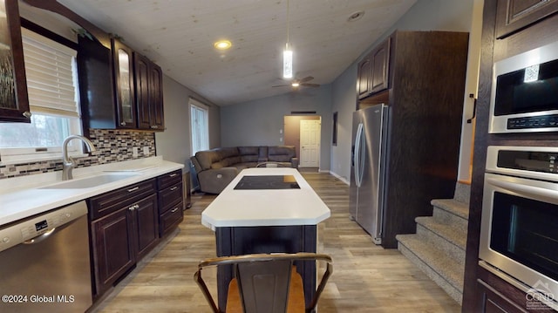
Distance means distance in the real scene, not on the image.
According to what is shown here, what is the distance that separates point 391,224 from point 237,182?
6.00 feet

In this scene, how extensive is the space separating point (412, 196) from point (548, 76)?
1812 mm

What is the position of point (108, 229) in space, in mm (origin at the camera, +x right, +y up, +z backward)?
(-1324, -569, -1689)

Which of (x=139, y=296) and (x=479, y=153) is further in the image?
(x=139, y=296)

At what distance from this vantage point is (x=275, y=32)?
2.91 meters

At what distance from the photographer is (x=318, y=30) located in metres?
3.18

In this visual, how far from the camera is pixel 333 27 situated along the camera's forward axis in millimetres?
3209

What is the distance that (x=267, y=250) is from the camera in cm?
121

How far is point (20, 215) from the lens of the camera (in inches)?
43.3

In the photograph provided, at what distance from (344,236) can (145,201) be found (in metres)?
2.33

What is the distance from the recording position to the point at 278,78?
5.14 m

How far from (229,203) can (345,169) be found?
494 centimetres

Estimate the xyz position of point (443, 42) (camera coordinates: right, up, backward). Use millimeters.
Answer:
(1715, 1192, -2270)

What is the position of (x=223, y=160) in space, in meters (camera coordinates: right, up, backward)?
(-1.43, -0.11, -5.61)

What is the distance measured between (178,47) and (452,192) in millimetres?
3684

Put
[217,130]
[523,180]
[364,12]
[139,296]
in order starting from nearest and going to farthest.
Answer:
[523,180] < [139,296] < [364,12] < [217,130]

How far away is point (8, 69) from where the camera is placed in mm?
1249

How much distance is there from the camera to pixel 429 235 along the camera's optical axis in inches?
88.2

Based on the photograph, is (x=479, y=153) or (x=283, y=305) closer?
(x=283, y=305)

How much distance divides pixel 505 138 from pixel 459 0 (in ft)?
7.42

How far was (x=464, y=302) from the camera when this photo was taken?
130 centimetres

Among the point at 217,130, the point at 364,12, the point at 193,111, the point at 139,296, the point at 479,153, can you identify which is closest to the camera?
the point at 479,153

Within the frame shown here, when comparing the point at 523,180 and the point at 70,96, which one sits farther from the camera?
the point at 70,96
